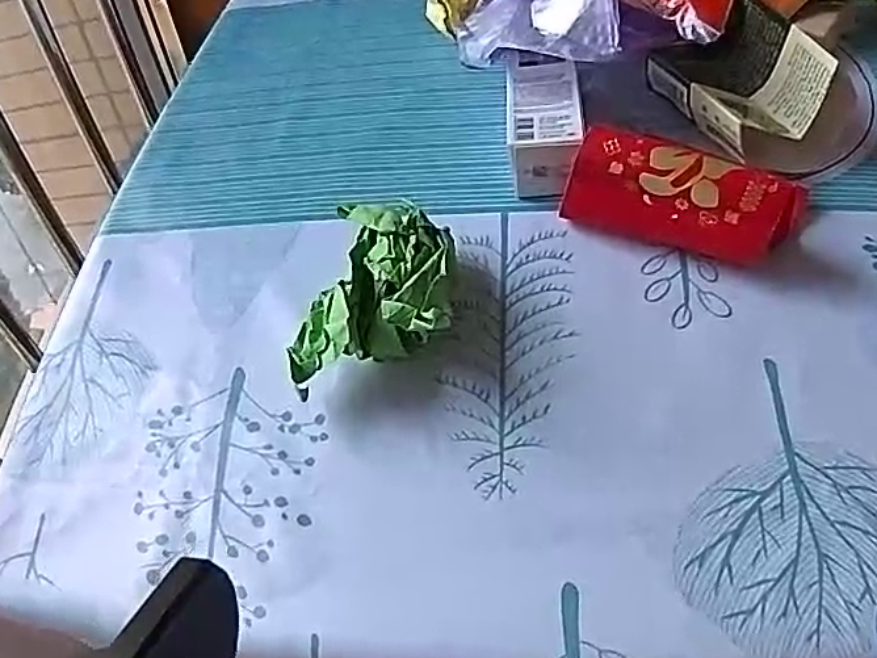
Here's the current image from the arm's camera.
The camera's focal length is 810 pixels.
The length of the red packet is about 9.7 centimeters.
To grasp the red packet, the gripper must open about 4.2 centimeters.
As the crow flies, the red packet at (642, 188) to the green paper at (387, 306) is 11.9 centimeters.
Relative to the camera, the red packet sits at a depth of 33.7 centimeters.
